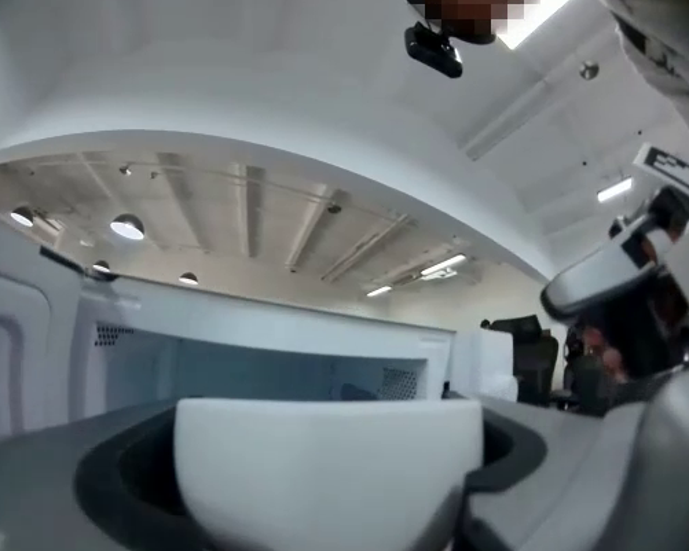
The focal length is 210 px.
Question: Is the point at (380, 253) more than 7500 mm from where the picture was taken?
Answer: No.

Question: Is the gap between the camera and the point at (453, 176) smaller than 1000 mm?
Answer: No.

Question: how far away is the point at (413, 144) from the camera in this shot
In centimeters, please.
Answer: It's 200.9 cm away.

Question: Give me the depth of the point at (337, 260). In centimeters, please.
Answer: It's 634.4 cm away.

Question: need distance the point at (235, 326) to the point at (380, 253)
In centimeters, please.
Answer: Around 551.5 cm.

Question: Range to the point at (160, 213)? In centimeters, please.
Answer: It's about 387.5 cm away.

